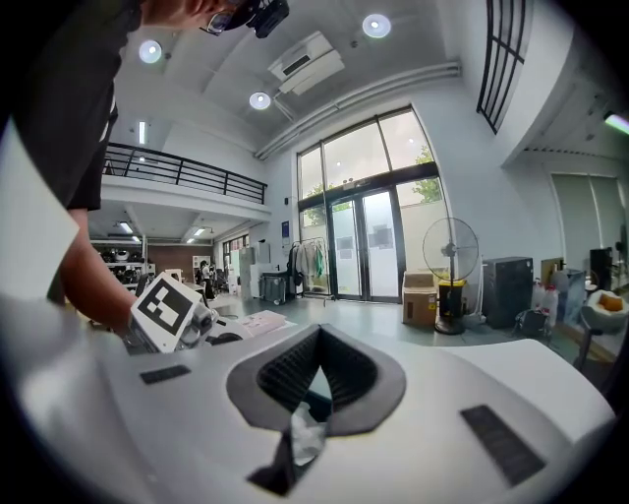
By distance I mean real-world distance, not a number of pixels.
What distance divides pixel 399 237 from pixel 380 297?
1310 millimetres

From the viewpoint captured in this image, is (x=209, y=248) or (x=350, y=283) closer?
(x=350, y=283)

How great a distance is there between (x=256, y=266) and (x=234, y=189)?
7.768 ft

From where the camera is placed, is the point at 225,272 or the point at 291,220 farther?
the point at 225,272

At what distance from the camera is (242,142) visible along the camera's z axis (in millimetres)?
3860

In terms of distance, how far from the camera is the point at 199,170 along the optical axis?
2885mm

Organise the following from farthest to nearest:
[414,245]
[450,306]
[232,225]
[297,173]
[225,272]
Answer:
[225,272]
[232,225]
[297,173]
[414,245]
[450,306]

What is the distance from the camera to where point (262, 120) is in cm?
382.3

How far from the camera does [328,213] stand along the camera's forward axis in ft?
11.964

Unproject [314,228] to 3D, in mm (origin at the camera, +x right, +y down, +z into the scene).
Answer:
(-147, -547, 3948)

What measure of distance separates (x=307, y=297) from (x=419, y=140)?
468.5 centimetres

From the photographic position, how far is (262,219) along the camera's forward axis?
172.01 inches

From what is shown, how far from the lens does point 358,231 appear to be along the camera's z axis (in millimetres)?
3232

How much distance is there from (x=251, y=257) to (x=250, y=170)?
282.9 centimetres

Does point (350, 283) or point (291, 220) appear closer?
point (350, 283)

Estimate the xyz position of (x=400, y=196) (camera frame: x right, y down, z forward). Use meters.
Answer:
(1.632, -1.078, 2.722)

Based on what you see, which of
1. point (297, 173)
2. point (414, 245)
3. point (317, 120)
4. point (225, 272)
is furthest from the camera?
point (225, 272)

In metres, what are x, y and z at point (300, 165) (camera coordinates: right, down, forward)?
(-0.644, -2.651, 4.332)

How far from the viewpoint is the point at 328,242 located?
361.6 centimetres

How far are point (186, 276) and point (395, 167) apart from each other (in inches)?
358.86

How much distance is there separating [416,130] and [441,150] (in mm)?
925

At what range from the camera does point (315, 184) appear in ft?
13.043

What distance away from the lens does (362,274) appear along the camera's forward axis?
318.5 centimetres
